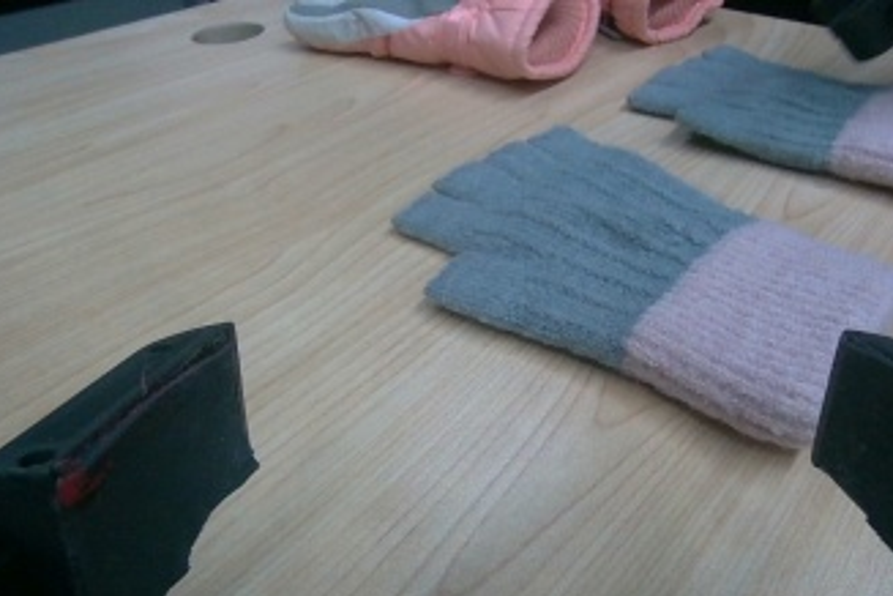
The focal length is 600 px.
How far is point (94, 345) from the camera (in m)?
0.183
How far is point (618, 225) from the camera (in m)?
0.200
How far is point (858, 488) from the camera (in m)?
0.083
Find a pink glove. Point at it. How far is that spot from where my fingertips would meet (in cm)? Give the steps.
Where the fingertips would meet: pixel (525, 367), depth ≈ 11.4 cm
Pink glove: pixel (517, 39), depth ≈ 29.7 cm
Ahead = object depth − fingertip depth = 29.7 − 11.4 = 18.3 cm
Right of the fingertips ≈ 1.2 cm
Down from the fingertips ≈ -15.3 cm
Straight-line distance = √(ahead² + right² + down²) = √(18.3² + 1.2² + (-15.3)²) = 23.9 cm
